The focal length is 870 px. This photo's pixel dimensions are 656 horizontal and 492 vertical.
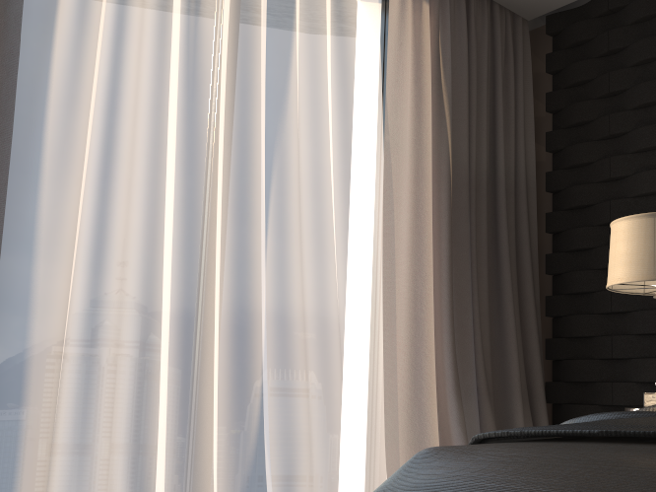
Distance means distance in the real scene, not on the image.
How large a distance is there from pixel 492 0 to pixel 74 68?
219cm

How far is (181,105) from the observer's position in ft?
9.82

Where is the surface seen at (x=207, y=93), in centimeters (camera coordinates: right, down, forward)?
(-39, -50, 296)

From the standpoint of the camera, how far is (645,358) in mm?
3428

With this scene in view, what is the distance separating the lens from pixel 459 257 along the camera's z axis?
12.1 ft

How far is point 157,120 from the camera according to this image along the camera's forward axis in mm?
2850

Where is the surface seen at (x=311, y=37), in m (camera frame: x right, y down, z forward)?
(-0.06, -0.79, 3.35)

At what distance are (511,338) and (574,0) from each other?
165 centimetres

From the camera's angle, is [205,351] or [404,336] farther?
[404,336]

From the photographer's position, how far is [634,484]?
1008 millimetres

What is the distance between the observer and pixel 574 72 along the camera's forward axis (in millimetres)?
3961

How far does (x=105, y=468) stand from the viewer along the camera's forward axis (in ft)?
8.71

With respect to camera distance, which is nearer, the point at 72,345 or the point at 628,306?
the point at 72,345

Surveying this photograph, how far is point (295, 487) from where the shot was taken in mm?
3093

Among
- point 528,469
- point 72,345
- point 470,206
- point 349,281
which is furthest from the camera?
point 470,206

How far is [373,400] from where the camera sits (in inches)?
134

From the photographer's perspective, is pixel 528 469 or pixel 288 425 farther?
pixel 288 425

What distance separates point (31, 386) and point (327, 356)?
1070 mm

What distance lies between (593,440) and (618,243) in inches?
63.9

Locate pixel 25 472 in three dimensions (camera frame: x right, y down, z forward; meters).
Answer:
(-0.79, 0.60, 2.49)

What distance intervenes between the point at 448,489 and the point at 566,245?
2821 millimetres

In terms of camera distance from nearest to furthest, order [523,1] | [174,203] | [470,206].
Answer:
[174,203] < [470,206] < [523,1]

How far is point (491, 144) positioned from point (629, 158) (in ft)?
2.22
